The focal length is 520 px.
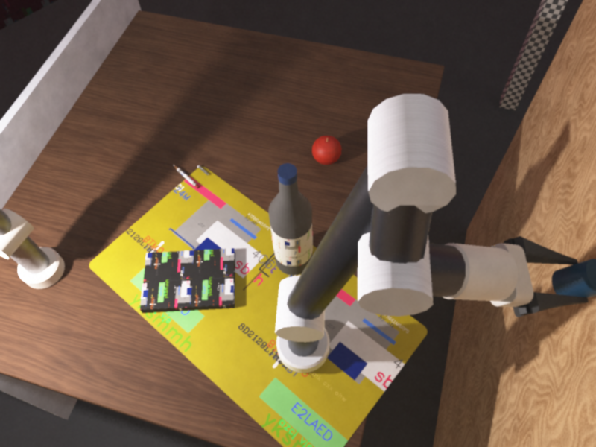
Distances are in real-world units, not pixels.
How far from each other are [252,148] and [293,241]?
1.215ft

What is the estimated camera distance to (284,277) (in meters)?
1.042

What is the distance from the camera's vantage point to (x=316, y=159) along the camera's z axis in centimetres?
115.8

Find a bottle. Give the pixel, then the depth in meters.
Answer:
(290, 223), 0.877 meters

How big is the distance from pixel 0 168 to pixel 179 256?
1.457 feet

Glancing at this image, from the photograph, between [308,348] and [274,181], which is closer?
[308,348]

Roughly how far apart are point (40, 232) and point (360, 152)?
724 millimetres

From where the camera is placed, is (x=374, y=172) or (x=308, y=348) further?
(x=308, y=348)

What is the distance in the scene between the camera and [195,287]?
101.7 cm

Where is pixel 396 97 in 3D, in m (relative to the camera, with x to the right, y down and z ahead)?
(0.086, -0.110, 0.454)

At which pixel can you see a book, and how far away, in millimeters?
[188, 281], 1024 millimeters

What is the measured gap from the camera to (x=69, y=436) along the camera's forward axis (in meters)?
1.609

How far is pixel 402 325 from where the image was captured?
0.984 meters

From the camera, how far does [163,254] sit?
3.464 ft

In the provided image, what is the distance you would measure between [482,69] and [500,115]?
0.280 metres

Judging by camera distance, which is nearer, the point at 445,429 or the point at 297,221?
the point at 297,221

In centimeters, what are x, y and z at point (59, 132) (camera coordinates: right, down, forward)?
(-57.7, -21.9, 125.4)

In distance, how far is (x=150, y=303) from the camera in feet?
3.287

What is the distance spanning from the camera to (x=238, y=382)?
0.939 meters

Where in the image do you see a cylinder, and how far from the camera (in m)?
(576, 279), 0.637 m
